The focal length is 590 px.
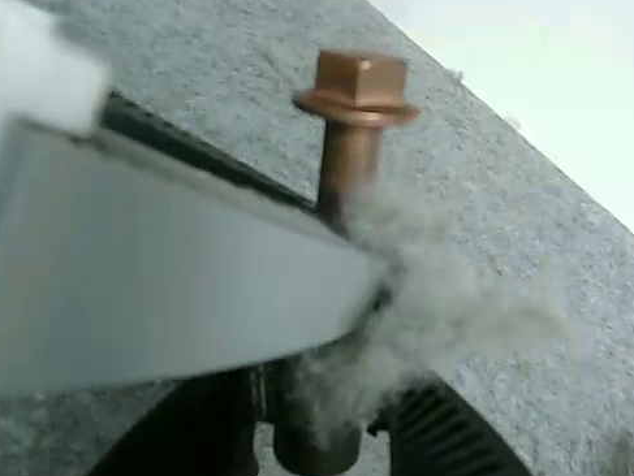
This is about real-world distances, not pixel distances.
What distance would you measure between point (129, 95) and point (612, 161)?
33.0cm

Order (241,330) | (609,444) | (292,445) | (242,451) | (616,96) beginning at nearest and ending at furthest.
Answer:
(241,330), (242,451), (292,445), (609,444), (616,96)

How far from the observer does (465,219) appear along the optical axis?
34.4cm

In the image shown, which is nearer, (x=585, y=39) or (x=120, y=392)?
(x=120, y=392)

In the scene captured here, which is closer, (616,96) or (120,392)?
(120,392)

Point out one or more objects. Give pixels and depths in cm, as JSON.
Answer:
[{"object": "dark sleeve", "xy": [315, 454], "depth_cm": 11.3}]

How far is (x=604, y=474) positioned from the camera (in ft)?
0.833

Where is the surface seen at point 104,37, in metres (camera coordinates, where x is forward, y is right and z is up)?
(0.317, -0.111, 0.106)

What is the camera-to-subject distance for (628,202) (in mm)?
417

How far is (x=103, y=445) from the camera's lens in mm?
184

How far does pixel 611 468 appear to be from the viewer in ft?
0.844

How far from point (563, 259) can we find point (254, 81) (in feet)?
0.716

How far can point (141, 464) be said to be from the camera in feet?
0.277

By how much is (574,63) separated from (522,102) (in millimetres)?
48

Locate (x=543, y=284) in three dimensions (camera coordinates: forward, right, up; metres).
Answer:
(0.332, 0.131, -0.027)

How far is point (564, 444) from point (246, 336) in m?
0.233

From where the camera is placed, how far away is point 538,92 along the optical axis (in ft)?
1.428

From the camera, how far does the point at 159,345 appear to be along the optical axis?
63 mm
